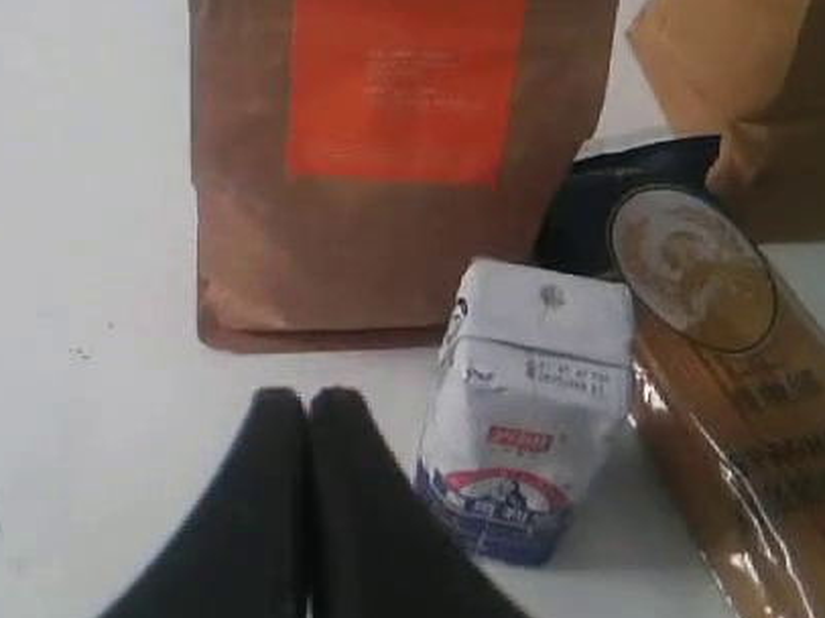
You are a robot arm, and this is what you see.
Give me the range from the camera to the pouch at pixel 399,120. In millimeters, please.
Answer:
297
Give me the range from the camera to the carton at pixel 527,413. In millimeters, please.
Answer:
255
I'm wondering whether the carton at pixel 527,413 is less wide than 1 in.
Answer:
no
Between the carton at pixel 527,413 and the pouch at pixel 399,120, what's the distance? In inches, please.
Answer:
3.6
